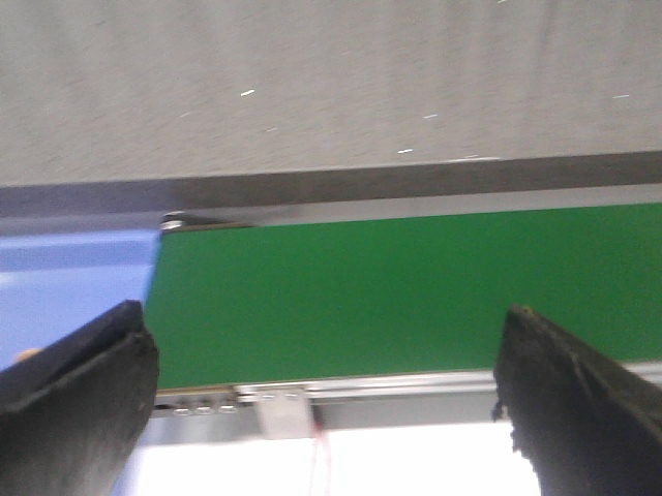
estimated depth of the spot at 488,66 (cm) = 58.5
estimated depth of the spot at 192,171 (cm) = 45.6
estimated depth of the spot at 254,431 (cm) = 37.4
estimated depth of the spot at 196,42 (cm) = 67.9
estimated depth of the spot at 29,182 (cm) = 45.5
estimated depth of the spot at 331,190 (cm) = 46.7
